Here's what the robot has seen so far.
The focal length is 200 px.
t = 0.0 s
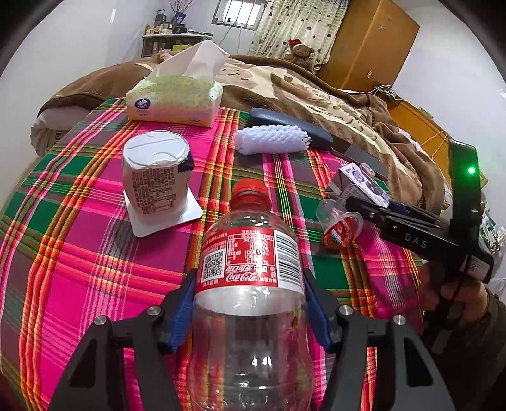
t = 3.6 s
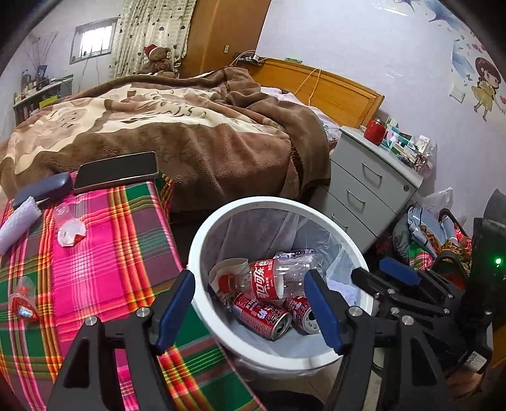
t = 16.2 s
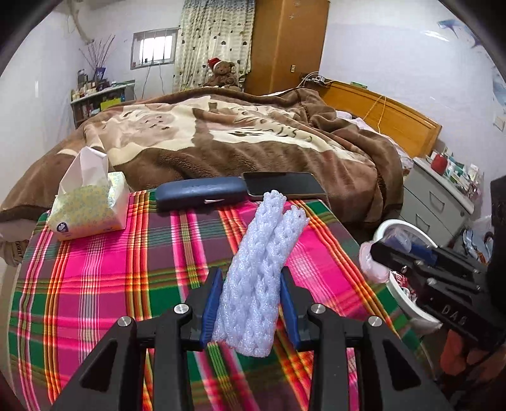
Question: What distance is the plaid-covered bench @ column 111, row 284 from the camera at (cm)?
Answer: 18 cm

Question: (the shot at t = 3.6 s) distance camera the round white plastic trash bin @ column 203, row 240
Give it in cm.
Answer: 21 cm

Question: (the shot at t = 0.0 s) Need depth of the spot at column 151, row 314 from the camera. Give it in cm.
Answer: 7 cm

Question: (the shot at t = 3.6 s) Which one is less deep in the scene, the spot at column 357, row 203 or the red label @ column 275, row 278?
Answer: the red label @ column 275, row 278

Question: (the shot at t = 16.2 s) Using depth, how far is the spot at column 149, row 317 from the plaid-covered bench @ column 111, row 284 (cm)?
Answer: 7 cm

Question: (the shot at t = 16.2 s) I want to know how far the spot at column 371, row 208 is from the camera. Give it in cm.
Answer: 71 cm

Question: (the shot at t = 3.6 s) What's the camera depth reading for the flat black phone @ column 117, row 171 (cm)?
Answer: 26 cm

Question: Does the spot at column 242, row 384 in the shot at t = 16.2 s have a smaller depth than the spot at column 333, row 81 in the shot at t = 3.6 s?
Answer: yes

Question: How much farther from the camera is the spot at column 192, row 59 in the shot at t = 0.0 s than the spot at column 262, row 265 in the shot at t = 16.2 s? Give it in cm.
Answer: 8 cm

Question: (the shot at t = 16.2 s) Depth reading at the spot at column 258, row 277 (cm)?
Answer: 10 cm

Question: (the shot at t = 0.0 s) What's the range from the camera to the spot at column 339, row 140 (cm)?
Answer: 34 cm

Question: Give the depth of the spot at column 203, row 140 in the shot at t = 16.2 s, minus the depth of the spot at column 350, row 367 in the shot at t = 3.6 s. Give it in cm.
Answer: 47 cm

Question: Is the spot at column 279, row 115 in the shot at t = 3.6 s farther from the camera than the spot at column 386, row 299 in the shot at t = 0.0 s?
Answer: yes

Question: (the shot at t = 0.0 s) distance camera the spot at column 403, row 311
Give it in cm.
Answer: 15 cm

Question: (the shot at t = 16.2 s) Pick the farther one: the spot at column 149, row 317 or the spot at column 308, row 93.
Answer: the spot at column 308, row 93

